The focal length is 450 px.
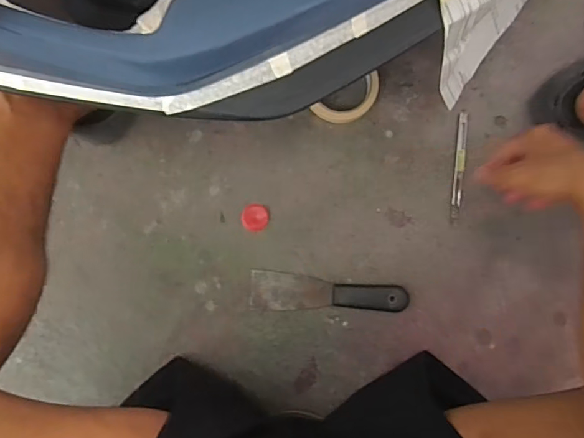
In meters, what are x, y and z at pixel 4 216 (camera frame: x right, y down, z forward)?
(-0.261, -0.002, 0.427)

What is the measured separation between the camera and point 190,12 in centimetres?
34.0

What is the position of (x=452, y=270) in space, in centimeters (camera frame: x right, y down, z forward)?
(21.3, 6.8, 59.4)

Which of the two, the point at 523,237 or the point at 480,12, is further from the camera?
the point at 523,237

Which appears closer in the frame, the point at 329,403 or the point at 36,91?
the point at 36,91

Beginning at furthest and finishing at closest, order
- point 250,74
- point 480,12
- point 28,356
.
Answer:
1. point 28,356
2. point 480,12
3. point 250,74

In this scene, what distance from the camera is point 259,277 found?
0.59 metres

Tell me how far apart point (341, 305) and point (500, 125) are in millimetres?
324

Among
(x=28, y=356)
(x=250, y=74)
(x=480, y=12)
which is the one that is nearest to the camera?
(x=250, y=74)

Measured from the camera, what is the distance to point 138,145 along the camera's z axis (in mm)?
589

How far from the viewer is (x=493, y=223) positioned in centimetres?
59.6

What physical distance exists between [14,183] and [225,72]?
235 millimetres

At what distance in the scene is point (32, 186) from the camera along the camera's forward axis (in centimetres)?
45.4

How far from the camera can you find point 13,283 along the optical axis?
0.41 m

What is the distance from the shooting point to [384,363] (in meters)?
0.59

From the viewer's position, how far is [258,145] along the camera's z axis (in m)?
0.59

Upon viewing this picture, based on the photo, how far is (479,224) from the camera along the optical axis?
59.5 cm

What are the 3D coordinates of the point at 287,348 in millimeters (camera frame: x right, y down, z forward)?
(-5, 166, 591)

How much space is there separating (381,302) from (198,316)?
0.766ft

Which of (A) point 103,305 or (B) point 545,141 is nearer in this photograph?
(B) point 545,141

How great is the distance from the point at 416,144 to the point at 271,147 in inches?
7.60

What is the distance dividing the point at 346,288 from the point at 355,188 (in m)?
0.13

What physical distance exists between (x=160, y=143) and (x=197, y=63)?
252 millimetres
